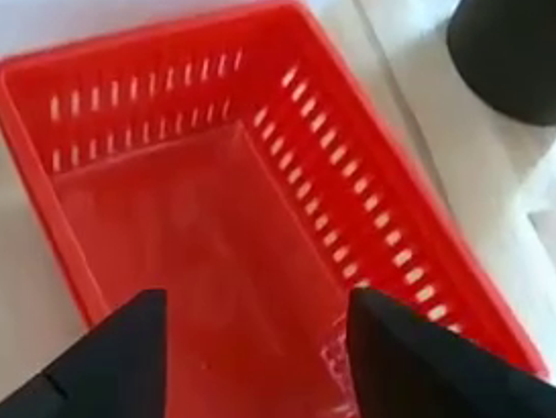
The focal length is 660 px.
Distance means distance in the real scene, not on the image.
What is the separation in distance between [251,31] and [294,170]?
56 mm

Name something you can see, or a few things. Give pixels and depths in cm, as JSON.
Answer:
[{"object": "red basket", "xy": [247, 329], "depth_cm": 23.7}]

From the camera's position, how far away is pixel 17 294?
0.218m

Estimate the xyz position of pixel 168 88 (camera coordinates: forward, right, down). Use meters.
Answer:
(0.228, -0.038, -0.042)

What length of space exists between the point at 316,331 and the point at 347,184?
55 millimetres

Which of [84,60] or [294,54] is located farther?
[294,54]

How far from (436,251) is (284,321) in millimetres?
62

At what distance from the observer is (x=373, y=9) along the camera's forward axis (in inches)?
13.62

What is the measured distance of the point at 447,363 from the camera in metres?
0.079

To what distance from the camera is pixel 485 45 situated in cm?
32.1

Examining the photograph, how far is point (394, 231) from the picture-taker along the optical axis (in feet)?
0.743

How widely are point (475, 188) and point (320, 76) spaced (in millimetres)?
118

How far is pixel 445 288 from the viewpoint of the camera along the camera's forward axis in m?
0.214

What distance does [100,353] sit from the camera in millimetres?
78

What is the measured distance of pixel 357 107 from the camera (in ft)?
0.731

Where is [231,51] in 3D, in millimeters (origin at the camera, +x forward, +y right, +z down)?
(230, -17, -54)

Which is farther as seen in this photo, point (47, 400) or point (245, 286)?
point (245, 286)

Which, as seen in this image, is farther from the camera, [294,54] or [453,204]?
[453,204]
